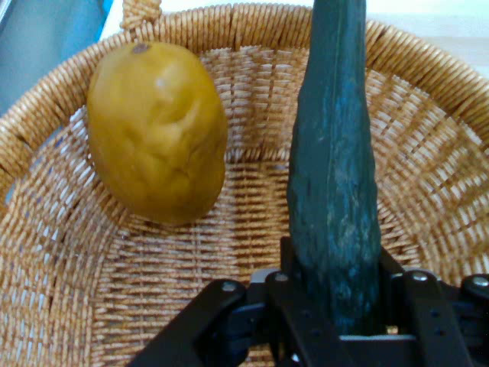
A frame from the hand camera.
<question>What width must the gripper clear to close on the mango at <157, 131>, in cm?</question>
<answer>6.2 centimetres</answer>
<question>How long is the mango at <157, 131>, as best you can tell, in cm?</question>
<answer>8.7 centimetres</answer>
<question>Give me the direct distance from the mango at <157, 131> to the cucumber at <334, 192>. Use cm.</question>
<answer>7.9 centimetres</answer>
